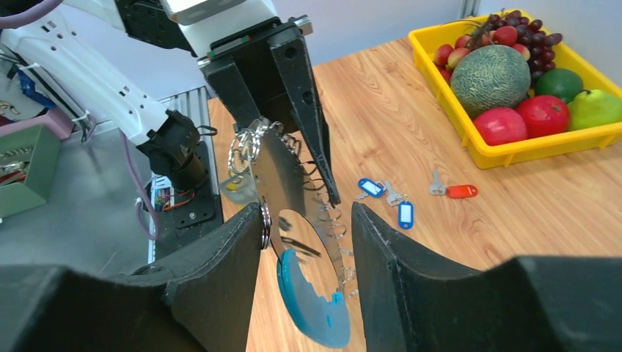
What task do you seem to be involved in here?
Two robot arms seem to be handling a spiral-bound item above a table.
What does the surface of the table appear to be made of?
Wood or wood-look laminate
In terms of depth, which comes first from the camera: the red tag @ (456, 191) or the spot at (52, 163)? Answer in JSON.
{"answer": "red tag @ (456, 191)"}
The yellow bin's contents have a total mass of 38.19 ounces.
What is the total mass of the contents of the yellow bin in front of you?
38.19 ounces
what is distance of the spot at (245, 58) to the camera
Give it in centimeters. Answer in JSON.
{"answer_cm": 20.3}
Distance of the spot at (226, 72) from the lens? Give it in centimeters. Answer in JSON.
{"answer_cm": 19.4}
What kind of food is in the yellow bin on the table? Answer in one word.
Fruit
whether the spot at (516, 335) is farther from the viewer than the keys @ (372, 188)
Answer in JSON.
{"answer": false}
